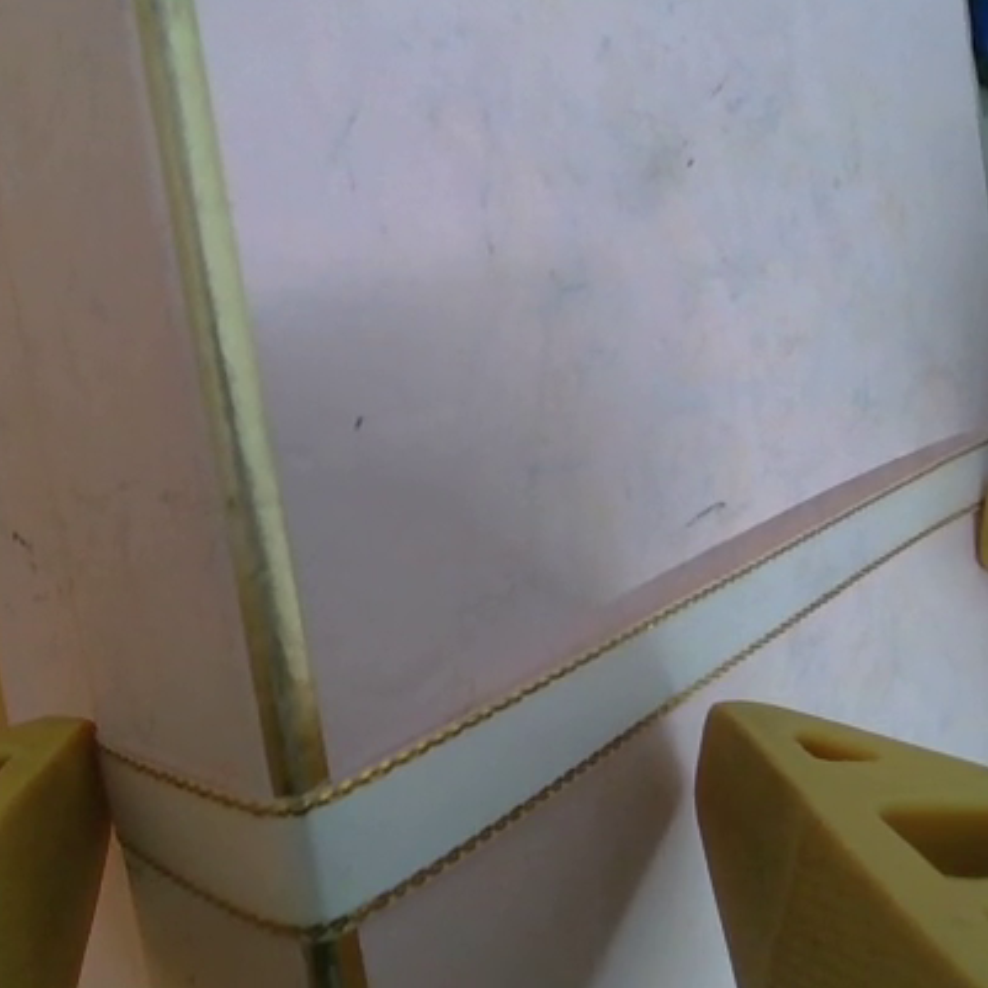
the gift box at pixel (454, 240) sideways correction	0.005 m to the right
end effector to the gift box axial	0.007 m
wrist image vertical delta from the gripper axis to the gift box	0.049 m up
